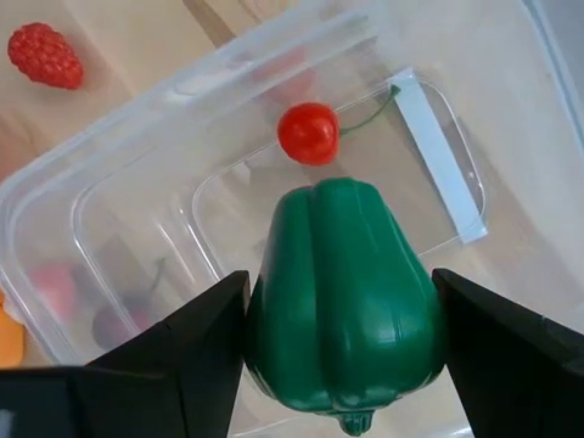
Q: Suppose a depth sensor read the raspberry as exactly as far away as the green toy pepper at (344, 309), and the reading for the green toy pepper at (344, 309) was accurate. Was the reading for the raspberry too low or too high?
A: Too low.
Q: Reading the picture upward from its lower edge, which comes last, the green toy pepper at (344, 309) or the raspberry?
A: The raspberry.
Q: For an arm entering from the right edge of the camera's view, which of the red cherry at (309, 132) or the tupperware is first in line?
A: The tupperware.
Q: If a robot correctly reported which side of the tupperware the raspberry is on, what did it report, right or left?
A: Left.
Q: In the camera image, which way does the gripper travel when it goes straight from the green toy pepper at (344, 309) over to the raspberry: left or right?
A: Left.
